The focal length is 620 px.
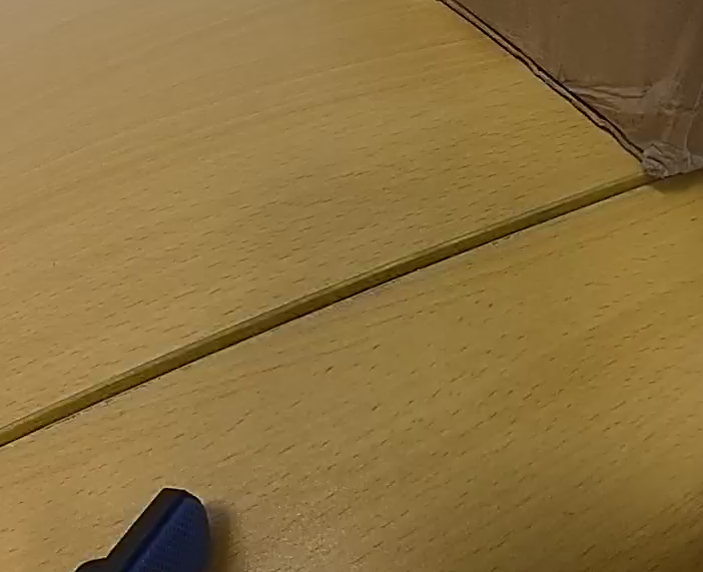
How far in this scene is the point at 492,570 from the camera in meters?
0.105

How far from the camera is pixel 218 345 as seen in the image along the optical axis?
0.478 ft

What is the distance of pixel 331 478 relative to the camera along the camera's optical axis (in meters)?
0.121

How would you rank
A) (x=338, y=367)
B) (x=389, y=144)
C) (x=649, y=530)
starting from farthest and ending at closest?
(x=389, y=144)
(x=338, y=367)
(x=649, y=530)

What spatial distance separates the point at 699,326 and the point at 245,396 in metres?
0.106

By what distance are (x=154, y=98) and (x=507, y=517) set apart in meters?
0.191

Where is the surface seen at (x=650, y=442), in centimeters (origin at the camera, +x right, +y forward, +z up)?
(6.1, 11.4, -3.2)

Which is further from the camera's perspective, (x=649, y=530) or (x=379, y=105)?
(x=379, y=105)

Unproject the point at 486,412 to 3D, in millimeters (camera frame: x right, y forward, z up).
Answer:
(28, 125, -26)

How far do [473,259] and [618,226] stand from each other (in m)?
0.040

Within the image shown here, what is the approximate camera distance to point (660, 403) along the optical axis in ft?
0.390

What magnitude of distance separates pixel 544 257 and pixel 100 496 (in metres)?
0.119

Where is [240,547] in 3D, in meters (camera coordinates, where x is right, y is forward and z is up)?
(-0.023, 0.114, -0.051)

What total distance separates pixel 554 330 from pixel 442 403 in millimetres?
31

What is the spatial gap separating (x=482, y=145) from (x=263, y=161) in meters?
0.065

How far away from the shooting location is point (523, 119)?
0.180m

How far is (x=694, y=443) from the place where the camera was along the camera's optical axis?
11.2cm

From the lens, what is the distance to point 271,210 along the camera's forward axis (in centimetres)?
17.1

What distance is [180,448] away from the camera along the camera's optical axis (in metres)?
0.130

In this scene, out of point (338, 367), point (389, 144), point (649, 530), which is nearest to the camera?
point (649, 530)

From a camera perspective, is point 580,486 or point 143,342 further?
point 143,342

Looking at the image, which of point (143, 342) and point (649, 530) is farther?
point (143, 342)

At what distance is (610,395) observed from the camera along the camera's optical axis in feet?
0.401
